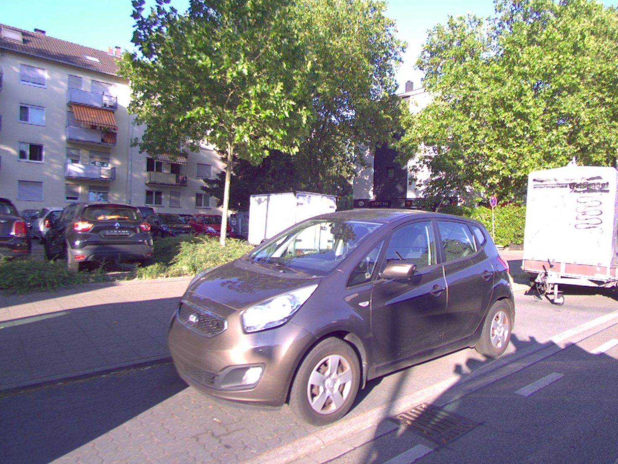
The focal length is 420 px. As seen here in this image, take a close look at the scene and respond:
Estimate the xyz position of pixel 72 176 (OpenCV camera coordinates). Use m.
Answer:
(-18.12, -4.13, 32.45)

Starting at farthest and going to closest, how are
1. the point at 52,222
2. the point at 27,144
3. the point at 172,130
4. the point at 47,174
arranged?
the point at 27,144, the point at 47,174, the point at 172,130, the point at 52,222

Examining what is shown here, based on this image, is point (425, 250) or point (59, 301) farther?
point (59, 301)

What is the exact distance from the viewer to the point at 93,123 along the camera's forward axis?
32.3 metres

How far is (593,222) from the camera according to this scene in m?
7.91

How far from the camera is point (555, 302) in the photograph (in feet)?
26.1

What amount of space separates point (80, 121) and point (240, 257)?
109 feet

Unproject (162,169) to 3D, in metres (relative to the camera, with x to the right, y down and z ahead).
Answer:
(-13.25, -5.41, 38.18)

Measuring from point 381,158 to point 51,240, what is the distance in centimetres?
3139

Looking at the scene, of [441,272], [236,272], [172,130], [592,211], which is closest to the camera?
[236,272]

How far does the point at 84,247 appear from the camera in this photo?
863cm

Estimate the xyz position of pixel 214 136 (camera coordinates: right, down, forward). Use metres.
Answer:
(-2.46, -2.40, 10.92)

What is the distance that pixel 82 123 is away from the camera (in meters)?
33.9

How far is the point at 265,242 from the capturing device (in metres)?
4.42

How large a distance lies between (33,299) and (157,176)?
1258 inches

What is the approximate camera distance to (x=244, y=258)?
4.18 metres

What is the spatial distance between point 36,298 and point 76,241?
2.32 metres

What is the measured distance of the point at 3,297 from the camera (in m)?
6.40

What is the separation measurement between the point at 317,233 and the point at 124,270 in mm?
7224

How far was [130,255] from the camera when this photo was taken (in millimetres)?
9162

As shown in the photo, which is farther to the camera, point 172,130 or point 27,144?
point 27,144

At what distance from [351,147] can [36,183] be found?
80.7ft
